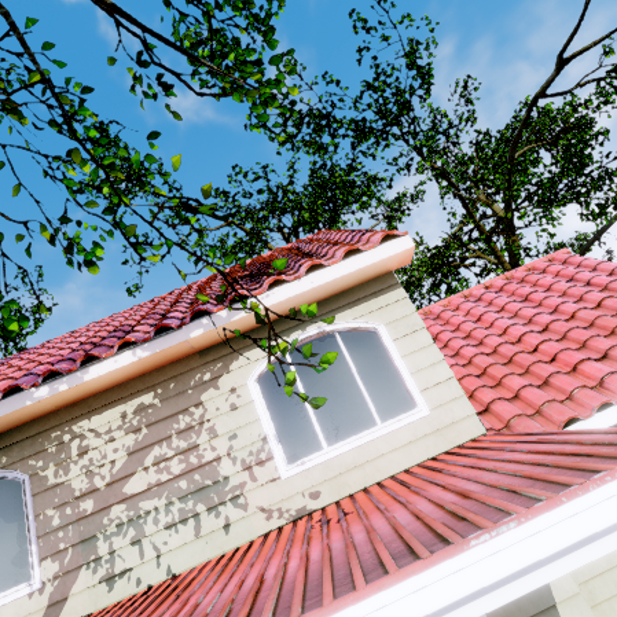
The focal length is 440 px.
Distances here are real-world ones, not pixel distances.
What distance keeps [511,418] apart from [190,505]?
445 centimetres

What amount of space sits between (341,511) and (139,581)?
257 centimetres

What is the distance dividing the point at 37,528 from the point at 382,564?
4.88m

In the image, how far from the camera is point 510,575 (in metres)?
2.21

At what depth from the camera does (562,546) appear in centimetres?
216

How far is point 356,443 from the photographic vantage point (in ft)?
18.0

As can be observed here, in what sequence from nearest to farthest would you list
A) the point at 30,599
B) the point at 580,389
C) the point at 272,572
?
the point at 272,572 → the point at 30,599 → the point at 580,389

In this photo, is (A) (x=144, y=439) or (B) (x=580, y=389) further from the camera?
(B) (x=580, y=389)

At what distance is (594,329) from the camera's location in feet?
25.0

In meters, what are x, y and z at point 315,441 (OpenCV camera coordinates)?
(0.08, 1.67, 5.58)

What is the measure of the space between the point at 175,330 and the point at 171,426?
1.25 meters

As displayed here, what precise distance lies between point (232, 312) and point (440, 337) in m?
4.87

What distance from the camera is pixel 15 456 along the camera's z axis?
5.72 m

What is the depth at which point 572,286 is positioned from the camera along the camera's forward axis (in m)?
8.97

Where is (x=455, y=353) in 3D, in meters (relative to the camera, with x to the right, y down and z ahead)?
(2.75, 0.85, 8.33)

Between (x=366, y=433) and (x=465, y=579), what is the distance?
3.37 meters

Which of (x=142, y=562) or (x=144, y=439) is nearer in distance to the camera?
(x=142, y=562)

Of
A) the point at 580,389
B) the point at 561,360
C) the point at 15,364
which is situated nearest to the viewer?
the point at 580,389

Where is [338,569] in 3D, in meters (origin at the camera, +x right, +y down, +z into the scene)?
(0.18, 1.58, 2.70)

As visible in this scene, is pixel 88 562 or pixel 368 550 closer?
pixel 368 550

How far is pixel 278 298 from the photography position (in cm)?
582

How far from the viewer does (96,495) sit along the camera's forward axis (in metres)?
5.46

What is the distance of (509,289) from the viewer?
9848mm
